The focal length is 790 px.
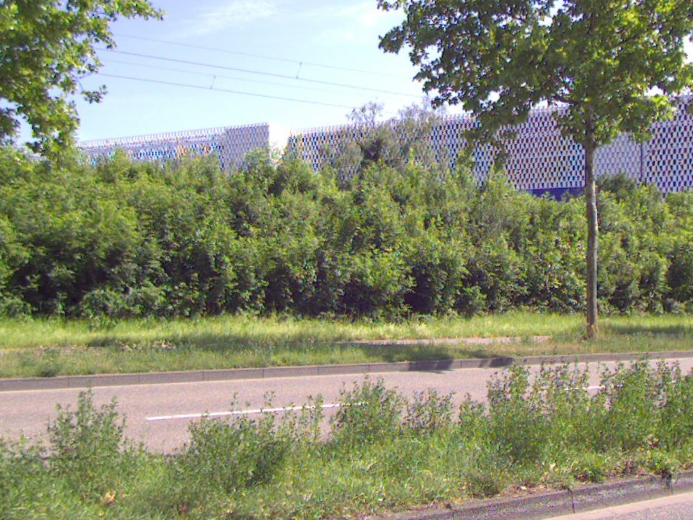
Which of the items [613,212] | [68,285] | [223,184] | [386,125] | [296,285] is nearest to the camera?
[68,285]

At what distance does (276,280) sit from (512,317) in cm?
815

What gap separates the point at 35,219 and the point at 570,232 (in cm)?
2238

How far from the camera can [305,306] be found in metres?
27.2

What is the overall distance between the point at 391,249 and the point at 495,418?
21998 millimetres

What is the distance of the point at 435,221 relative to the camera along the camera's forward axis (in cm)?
3050

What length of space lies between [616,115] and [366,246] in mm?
15480

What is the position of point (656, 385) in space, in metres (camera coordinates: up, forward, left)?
(-1.20, 7.77, -3.07)

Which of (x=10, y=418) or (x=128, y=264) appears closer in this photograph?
(x=10, y=418)

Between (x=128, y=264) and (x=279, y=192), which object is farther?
(x=279, y=192)

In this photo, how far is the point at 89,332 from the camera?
60.5ft

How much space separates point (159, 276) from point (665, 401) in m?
20.8

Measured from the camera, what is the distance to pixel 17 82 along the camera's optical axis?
42.0ft

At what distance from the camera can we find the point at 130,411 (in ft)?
28.9

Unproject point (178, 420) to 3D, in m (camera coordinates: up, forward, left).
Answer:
(-1.62, 8.36, 1.77)

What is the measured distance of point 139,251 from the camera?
82.9 ft

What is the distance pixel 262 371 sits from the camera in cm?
1279

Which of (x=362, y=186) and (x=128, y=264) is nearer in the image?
(x=128, y=264)

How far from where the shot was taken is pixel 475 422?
255 inches

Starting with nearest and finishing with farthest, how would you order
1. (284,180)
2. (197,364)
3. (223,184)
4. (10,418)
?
1. (10,418)
2. (197,364)
3. (223,184)
4. (284,180)

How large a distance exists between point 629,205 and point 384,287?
2102 centimetres

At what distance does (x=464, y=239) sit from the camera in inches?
1251

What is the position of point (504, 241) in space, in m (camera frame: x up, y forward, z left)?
(0.79, 36.21, -7.20)
